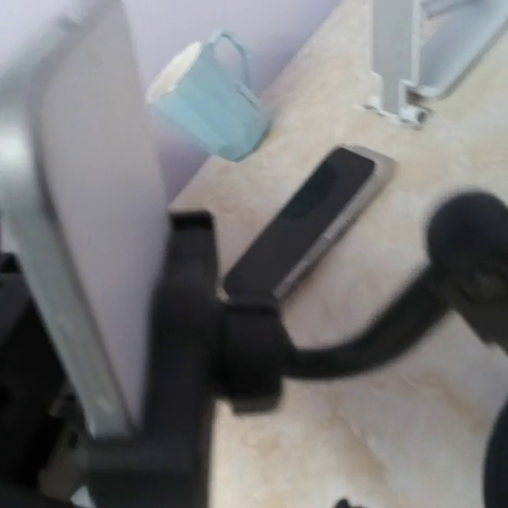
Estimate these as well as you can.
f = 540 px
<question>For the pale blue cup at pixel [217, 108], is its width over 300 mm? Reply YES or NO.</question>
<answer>NO</answer>
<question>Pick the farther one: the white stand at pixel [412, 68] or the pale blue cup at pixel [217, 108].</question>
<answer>The pale blue cup</answer>
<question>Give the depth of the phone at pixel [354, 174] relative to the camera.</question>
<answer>Approx. 37.4 cm</answer>
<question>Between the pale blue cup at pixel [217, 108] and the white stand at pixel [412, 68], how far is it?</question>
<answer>Approx. 20.7 cm</answer>
